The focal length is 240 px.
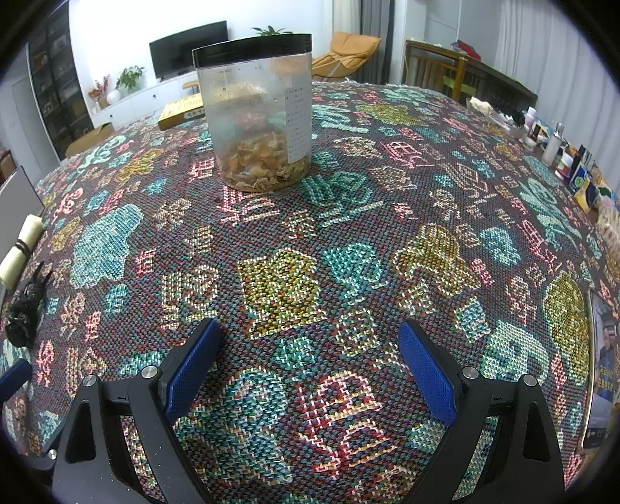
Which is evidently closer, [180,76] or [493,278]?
[493,278]

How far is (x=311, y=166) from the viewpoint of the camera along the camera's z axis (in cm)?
20.6

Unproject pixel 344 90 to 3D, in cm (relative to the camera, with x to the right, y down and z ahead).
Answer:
(7.5, -32.9, 38.8)

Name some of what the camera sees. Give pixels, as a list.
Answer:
- clip [25, 314]
- roll [21, 248]

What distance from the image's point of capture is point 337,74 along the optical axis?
1401 mm

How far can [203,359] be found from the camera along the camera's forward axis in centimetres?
8.9

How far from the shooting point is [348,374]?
10.1 cm

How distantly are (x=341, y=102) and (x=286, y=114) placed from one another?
26.0 cm

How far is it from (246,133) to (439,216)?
155 mm

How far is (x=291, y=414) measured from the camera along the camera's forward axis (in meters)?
0.090

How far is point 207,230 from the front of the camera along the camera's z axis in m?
0.157

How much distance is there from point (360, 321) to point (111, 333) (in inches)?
5.99

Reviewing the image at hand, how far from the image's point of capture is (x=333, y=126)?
257 millimetres

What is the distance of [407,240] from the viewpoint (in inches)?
5.74

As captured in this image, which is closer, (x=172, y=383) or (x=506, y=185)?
(x=172, y=383)

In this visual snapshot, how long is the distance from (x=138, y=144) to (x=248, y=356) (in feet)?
1.228

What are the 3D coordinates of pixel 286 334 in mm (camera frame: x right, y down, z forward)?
(-10, 39, 114)

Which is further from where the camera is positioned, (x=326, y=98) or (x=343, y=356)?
(x=326, y=98)
